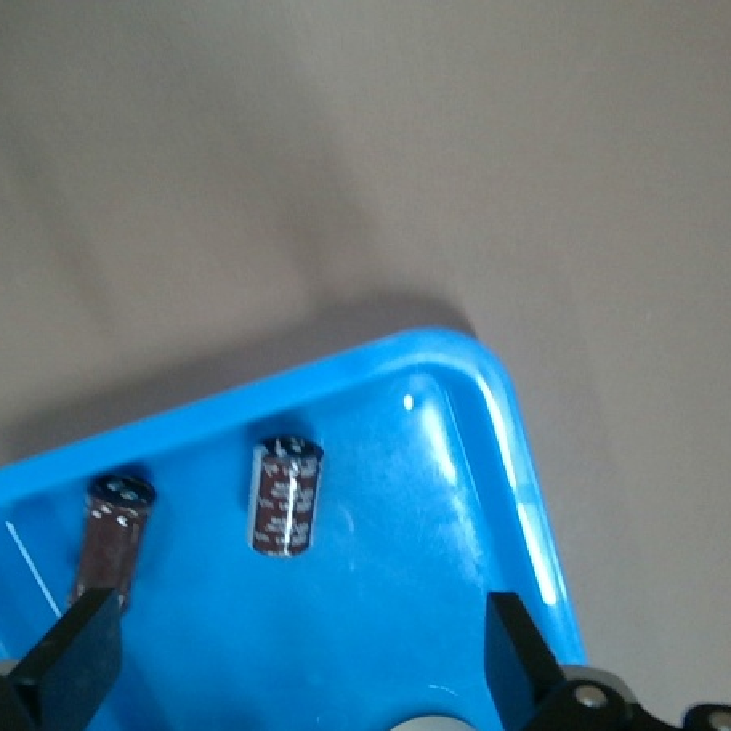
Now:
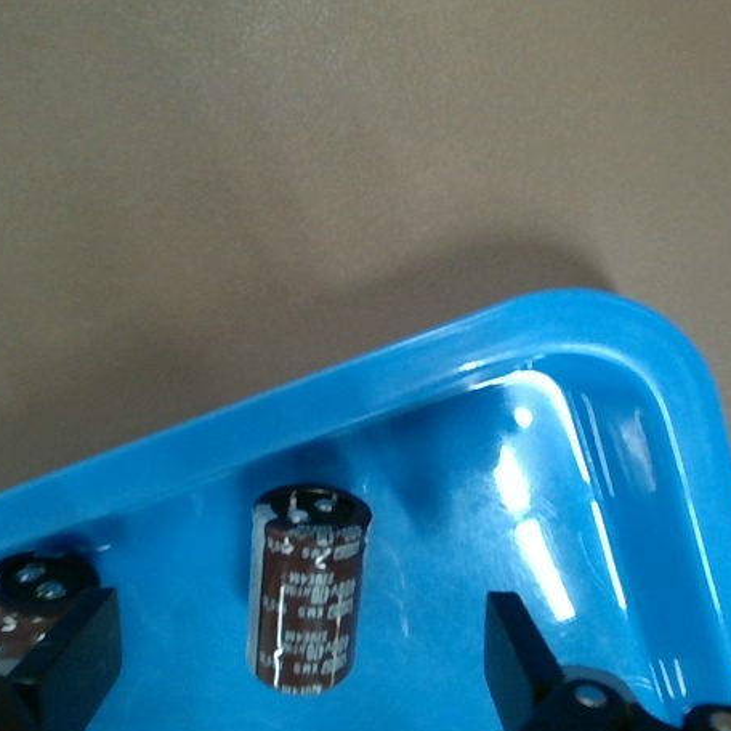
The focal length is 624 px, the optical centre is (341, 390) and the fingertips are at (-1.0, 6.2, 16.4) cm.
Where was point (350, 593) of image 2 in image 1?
[309, 498]
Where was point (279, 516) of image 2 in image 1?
[270, 452]
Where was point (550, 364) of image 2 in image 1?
[431, 369]
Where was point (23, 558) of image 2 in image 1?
[108, 476]
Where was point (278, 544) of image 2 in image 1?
[269, 466]
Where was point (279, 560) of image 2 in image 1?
[270, 475]
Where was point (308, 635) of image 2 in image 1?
[284, 520]
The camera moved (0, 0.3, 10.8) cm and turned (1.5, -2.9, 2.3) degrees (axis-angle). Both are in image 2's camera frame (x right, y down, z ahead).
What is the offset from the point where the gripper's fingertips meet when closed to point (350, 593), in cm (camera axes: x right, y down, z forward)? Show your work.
In image 1: (309, 498)
Lens distortion: small
Corrected for the turn = (309, 498) rotated by (-1.5, 2.9, -2.3) degrees = (345, 515)
Parallax in y = 515 - 593 = -78 px
Pixels from centre = 515 - 390 = 125 px
Depth = (focal length * move down - pixels from centre * move ahead) / parallax = (624 * 0.3 - 125 * 10.8) / (-78) = (187.2 - 1350) / (-78) = -1162.8 / (-78) = 14.9 cm
Right of the camera = (x - centre x) * depth / focal length = (350 - 341) * 14.9 / 624 = 0.2 cm
Down from the camera = (y - centre y) * depth / focal length = (593 - 390) * 14.9 / 624 = 4.8 cm
From the fingertips = (right, down, depth) - fingertips = (0.2, 4.8, 14.9) - (-1.0, 6.2, 16.4) = (1.2, -1.4, -1.5) cm
Would closing now pinch that exact spot? maybe
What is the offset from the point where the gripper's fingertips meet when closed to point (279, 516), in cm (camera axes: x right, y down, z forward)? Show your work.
In image 1: (270, 452)
Lens distortion: small
Corrected for the turn = (270, 452) rotated by (-1.5, 2.9, -2.3) degrees = (305, 470)
Parallax in y = 470 - 516 = -46 px
Pixels from centre = 470 - 390 = 80 px
Depth = (focal length * move down - pixels from centre * move ahead) / parallax = (624 * 0.3 - 80 * 10.8) / (-46) = (187.2 - 864) / (-46) = -676.8 / (-46) = 14.7 cm
Right of the camera = (x - centre x) * depth / focal length = (279 - 341) * 14.7 / 624 = -1.5 cm
Down from the camera = (y - centre y) * depth / focal length = (516 - 390) * 14.7 / 624 = 3.0 cm
From the fingertips = (right, down, depth) - fingertips = (-1.5, 3.0, 14.7) - (-1.0, 6.2, 16.4) = (-0.5, -3.2, -1.7) cm
Would closing now pinch that exact spot? no
